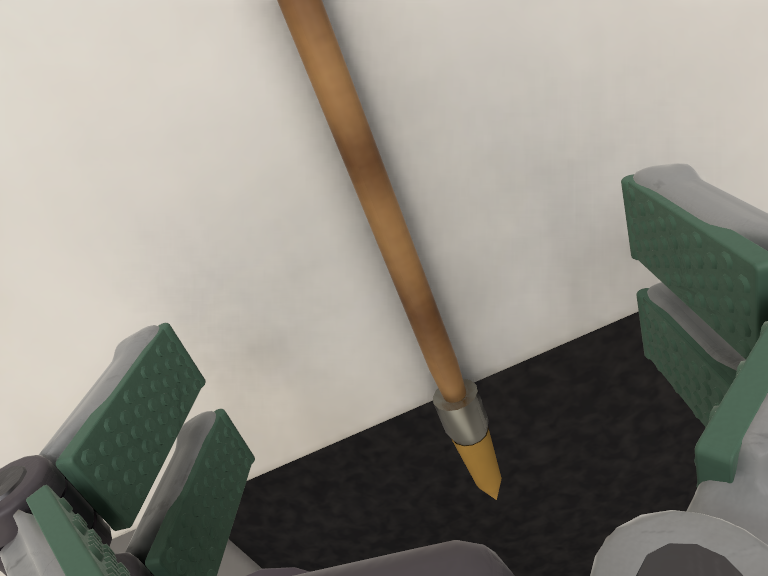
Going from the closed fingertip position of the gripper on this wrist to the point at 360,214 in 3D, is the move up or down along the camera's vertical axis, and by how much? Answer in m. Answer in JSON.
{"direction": "up", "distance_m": 0.035}

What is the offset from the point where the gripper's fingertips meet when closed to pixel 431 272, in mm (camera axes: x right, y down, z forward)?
(8, -18, 31)

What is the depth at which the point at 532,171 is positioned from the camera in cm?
15.0

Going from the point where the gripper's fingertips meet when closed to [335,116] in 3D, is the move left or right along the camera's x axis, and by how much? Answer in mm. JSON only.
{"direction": "left", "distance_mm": 19}

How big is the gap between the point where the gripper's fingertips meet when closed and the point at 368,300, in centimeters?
3.9

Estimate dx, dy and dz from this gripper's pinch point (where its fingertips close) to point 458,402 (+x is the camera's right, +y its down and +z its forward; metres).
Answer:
(0.018, 0.026, 0.041)

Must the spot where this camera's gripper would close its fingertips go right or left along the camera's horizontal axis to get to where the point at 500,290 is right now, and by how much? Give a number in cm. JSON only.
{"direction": "right", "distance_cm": 3.1}

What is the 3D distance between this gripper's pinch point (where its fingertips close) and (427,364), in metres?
0.039

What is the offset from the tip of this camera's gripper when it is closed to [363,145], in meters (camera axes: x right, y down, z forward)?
(-0.012, -0.050, 0.001)

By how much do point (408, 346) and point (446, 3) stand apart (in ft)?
0.341

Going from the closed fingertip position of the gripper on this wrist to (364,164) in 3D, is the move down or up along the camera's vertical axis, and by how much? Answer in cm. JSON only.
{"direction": "up", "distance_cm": 4.5}

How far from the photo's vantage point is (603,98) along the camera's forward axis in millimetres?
140

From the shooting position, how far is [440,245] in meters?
0.161

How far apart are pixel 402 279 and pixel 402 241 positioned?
0.012 meters

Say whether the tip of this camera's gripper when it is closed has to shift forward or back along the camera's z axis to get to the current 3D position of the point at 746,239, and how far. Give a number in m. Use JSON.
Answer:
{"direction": "back", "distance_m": 0.054}

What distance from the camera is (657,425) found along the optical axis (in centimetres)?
133.1

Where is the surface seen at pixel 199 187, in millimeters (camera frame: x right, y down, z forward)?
(-54, -29, 153)

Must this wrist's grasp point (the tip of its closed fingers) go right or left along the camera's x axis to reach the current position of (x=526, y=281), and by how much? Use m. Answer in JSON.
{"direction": "right", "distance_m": 0.039}

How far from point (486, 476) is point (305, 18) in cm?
15.9

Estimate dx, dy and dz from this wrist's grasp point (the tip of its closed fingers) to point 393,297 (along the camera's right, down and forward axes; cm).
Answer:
(-0.4, -1.0, 3.5)
